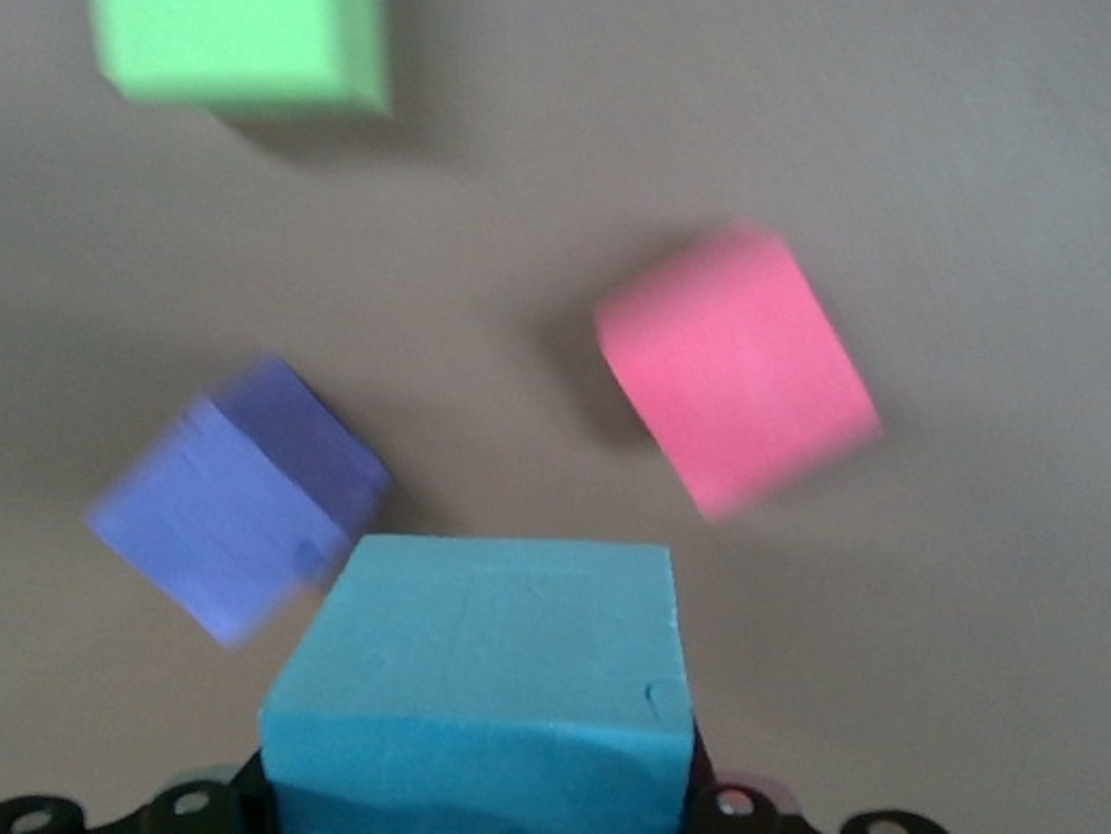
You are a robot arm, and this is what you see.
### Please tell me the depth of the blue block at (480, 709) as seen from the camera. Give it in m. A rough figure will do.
The depth is 0.12 m.

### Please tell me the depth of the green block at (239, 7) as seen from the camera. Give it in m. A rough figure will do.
The depth is 0.21 m.

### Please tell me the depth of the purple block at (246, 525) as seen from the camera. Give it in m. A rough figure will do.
The depth is 0.26 m.

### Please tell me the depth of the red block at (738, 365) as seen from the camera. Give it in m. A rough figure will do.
The depth is 0.23 m.

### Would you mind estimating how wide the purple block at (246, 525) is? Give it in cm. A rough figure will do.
8 cm wide.

